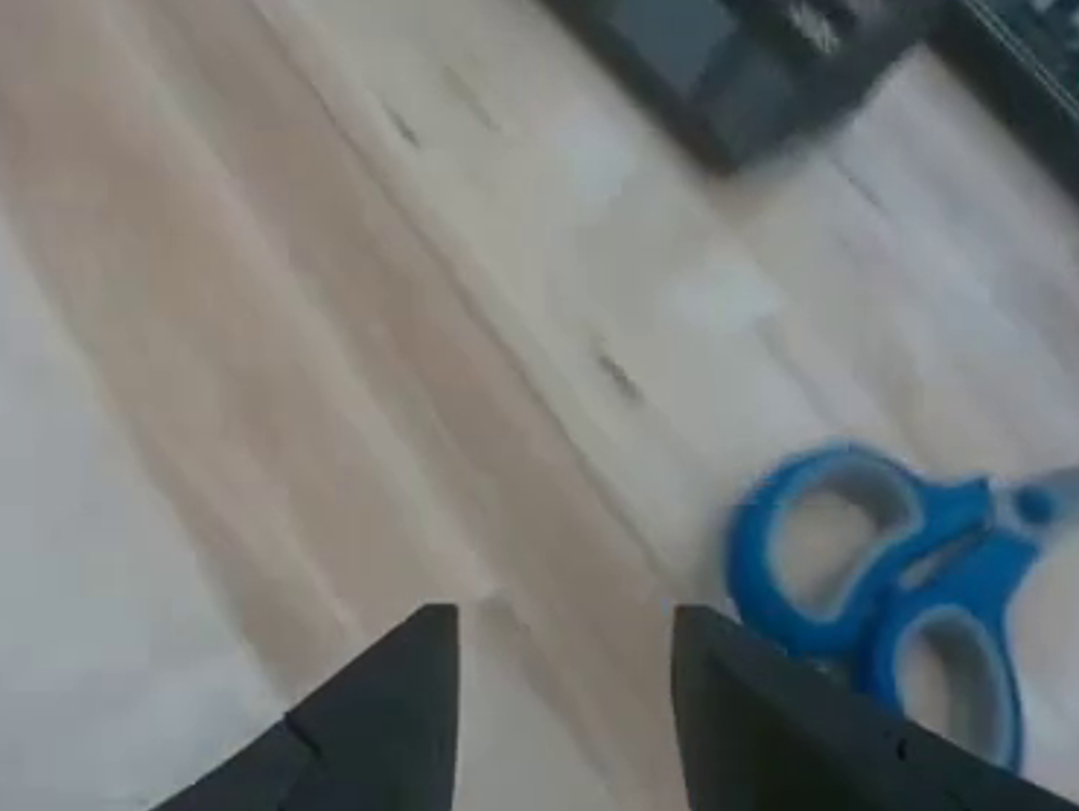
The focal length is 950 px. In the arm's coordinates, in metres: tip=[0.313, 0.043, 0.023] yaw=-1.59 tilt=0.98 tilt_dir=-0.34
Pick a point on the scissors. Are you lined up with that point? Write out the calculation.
Scissors: pixel (925, 587)
Going straight down, the gripper lands at: (422, 736)
Offset right in the picture ≈ 0.109 m
Offset up in the picture ≈ 0.043 m
Picture right, in the arm's axes = (cos(yaw), sin(yaw)) = (cos(-1.59), sin(-1.59)) = (-0.019, -1.000)
Picture up, in the arm's axes = (-sin(yaw), cos(yaw)) = (1.000, -0.019)
Move = offset right × picture right + offset up × picture up = 0.109 × (-0.019, -1.000) + 0.043 × (1.000, -0.019) = (0.041, -0.110) m
Target = tip + move = (0.313, 0.043) + (0.041, -0.110) = (0.354, -0.067) m
Distance to move = √(0.041² + (-0.110)²) = 0.117 m
Lined up (within 0.02 m)? 0.117 ≥ 0.02, so no
